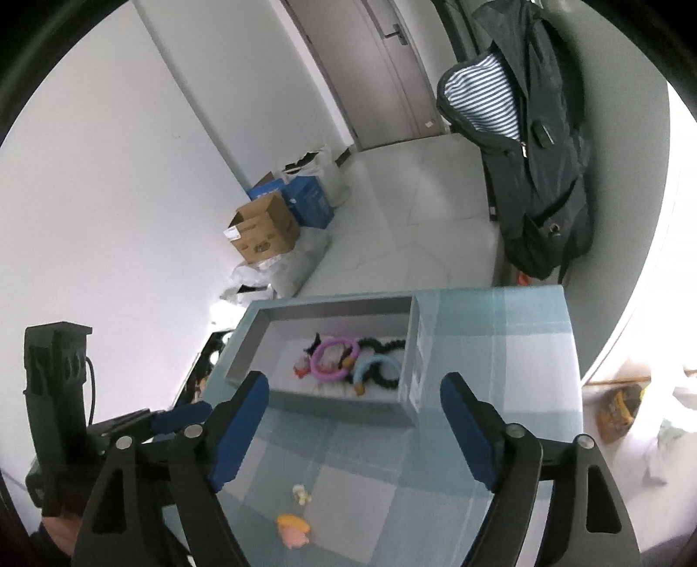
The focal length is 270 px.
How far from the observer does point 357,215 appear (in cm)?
137.9

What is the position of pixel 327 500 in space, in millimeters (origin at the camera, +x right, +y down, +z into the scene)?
(-25, 168, 183)

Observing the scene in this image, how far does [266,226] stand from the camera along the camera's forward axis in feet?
3.381

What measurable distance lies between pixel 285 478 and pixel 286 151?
5.830 feet

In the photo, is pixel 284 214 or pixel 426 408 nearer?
pixel 426 408

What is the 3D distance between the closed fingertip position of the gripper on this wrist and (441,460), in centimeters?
11.8

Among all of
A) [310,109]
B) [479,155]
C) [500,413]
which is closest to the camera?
[500,413]

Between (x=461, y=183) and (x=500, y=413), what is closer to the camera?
(x=500, y=413)

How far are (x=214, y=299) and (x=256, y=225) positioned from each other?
38.3 centimetres

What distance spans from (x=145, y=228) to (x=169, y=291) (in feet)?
0.909

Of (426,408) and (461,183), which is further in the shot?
(461,183)

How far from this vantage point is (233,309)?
103.4 centimetres

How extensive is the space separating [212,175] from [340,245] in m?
0.717

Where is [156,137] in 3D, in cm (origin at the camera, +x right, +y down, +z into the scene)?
(-83.9, -68.9, 72.3)

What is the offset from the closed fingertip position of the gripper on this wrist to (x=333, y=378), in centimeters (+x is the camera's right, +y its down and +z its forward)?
(-2.3, 3.6, 11.9)

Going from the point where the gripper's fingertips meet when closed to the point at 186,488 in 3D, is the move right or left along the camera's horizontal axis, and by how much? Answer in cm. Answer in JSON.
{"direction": "left", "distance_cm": 4.4}

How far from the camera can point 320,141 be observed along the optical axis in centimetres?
184.5

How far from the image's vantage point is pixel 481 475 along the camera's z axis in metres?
0.062

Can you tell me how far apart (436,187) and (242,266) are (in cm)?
106.6

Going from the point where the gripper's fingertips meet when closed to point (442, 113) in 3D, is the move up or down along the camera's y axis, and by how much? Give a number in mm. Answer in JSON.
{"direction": "up", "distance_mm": 288}

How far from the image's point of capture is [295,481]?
204 mm

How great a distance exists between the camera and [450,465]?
17.0 cm

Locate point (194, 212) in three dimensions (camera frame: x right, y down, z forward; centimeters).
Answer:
(-70.7, -39.4, 97.2)

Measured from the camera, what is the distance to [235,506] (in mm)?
196

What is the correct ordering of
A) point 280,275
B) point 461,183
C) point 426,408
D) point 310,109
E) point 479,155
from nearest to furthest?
point 426,408 → point 280,275 → point 461,183 → point 479,155 → point 310,109

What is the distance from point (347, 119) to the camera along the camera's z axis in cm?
202.7

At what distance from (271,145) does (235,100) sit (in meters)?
0.386
